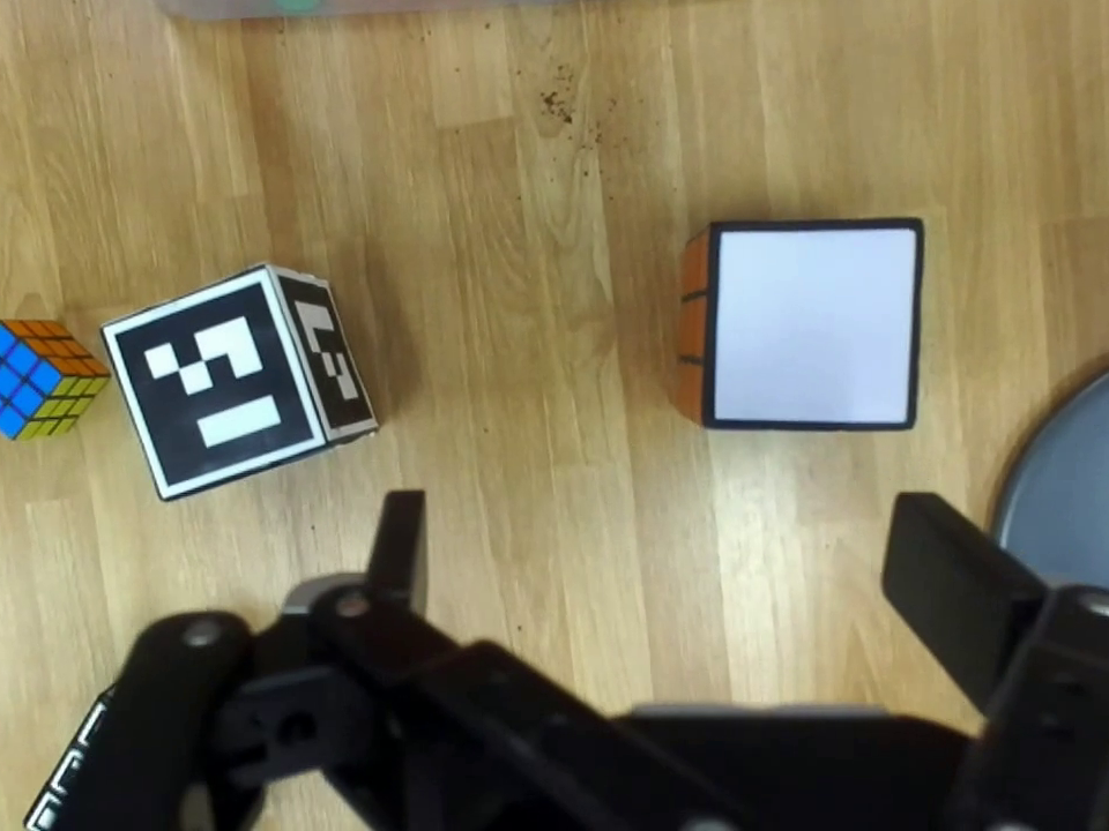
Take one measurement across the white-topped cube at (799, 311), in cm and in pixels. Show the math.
Actual size ≈ 5.4 cm
Endpoints: (799, 221), (799, 429)
Size in pixels = 429 - 221 = 208 px
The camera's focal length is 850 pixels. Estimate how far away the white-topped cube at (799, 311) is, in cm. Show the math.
Distance = focal length * actual size / size in pixels = 850 * 5.4 / 208 = 22.1 cm
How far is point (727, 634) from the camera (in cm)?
29.0
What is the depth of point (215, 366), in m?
0.245
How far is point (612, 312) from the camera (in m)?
0.285
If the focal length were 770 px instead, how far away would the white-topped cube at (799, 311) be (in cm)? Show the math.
Distance = focal length * actual size / size in pixels = 770 * 5.4 / 208 = 20.0 cm
